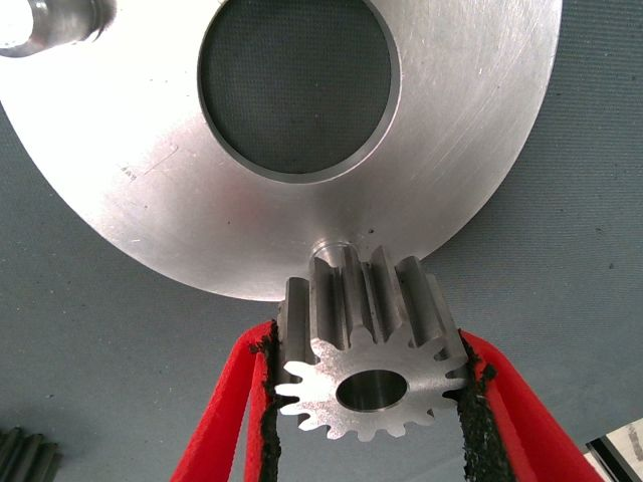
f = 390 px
(1) More than 7.1 cm wide: is that true of the bright silver planetary gear? Yes or no?
Solution: No
(2) Distance of the bright silver planetary gear from the lens (cm)? No need to be exact. Tell me briefly.
Solution: Roughly 8 cm from the viewpoint.
